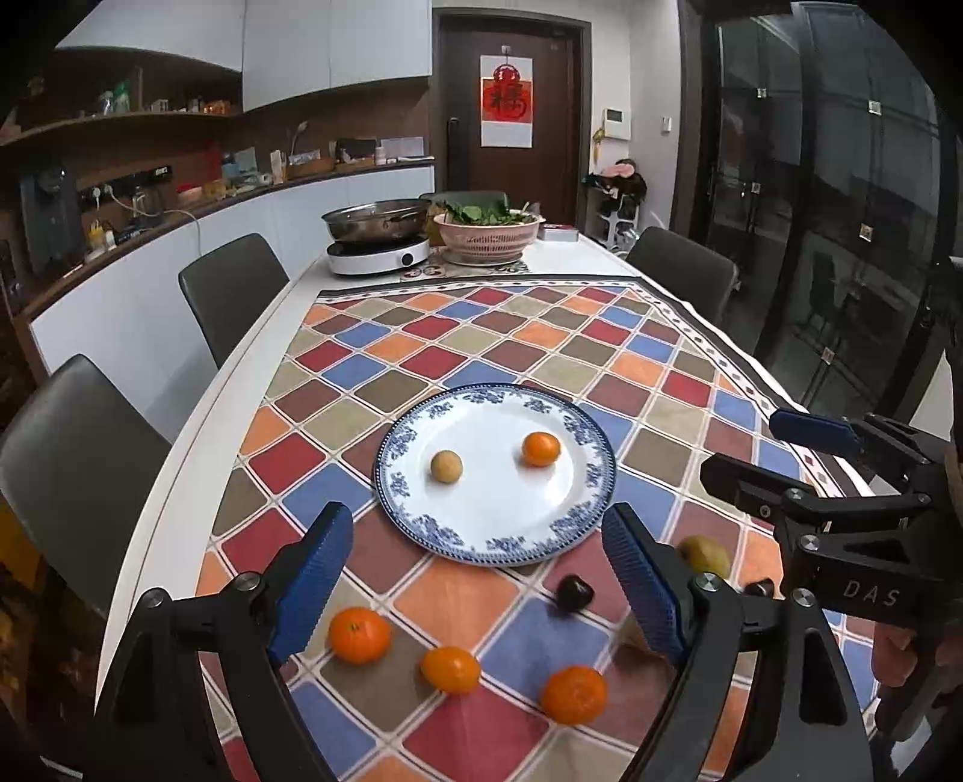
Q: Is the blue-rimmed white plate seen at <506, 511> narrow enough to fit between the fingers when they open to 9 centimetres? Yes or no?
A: no
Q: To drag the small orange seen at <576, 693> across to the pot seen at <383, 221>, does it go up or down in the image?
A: up
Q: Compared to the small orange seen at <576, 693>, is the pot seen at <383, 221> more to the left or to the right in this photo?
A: left
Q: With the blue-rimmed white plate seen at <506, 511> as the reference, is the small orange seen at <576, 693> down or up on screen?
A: down
